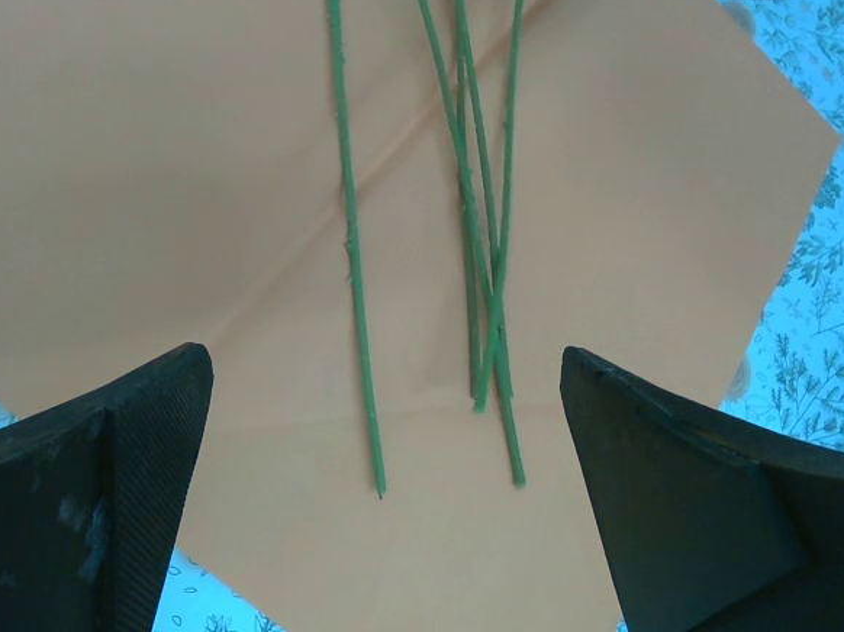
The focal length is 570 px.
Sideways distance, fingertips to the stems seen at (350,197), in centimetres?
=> Should be 1.9 centimeters left.
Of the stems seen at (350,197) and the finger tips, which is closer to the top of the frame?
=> The stems seen at (350,197) is closer to the top edge than the finger tips.
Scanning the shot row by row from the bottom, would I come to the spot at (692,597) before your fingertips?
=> Yes.
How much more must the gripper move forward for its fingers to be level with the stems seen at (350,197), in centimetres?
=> The stems seen at (350,197) is 16.3 centimeters ahead.
